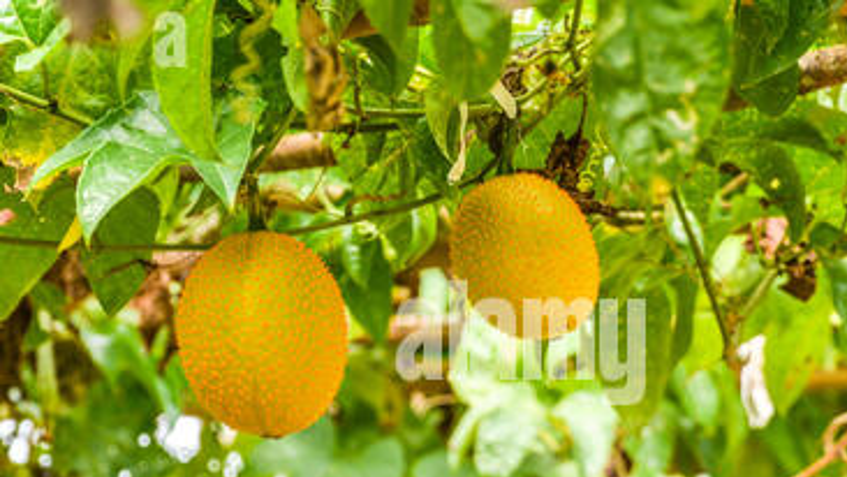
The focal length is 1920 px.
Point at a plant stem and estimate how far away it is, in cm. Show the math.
Position in the image: (702, 272)
Edge pixels: (674, 191), (730, 355)
Span in the image = √((730 − 674)² + (355 − 191)²) = 173 px
Real span ≈ 12.5 cm
Distance from the camera = focal length × real span / span in the image = 1920 × 12.5 / 173 = 138.7 cm
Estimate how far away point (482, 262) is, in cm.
114.2
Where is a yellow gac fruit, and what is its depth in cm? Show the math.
Position in the image: (262, 334)
Edge pixels: (248, 232), (276, 436)
Span in the image = √((276 − 248)² + (436 − 232)²) = 206 px
Real span ≈ 12.4 cm
Distance from the camera = focal length × real span / span in the image = 1920 × 12.4 / 206 = 115.6 cm
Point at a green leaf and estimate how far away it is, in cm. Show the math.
Position in the image: (144, 156)
Edge pixels: (35, 174), (251, 142)
Span in the image = √((251 − 35)² + (174 − 142)²) = 218 px
Real span ≈ 12.2 cm
Distance from the camera = focal length × real span / span in the image = 1920 × 12.2 / 218 = 107.4 cm
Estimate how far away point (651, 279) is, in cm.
144.1
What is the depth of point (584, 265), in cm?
115.3
